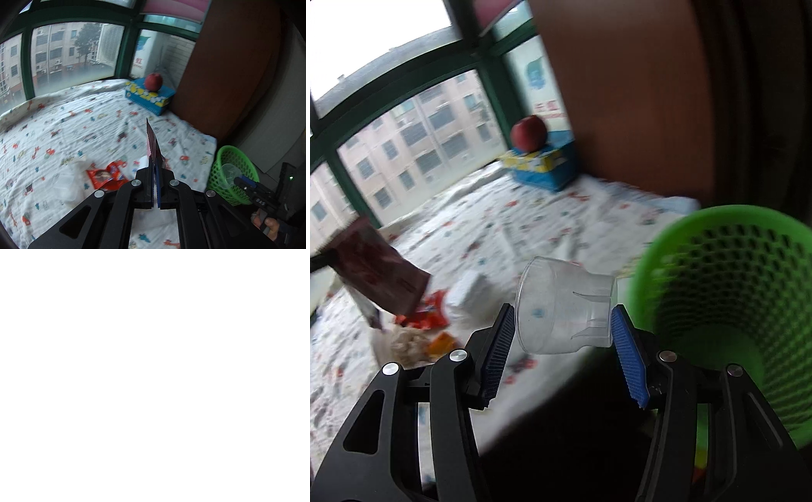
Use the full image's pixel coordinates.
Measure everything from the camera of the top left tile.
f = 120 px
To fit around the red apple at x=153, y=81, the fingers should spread 8.2 cm.
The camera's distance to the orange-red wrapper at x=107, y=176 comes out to 25.3 cm.
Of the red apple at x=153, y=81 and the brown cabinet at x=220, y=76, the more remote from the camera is the red apple.
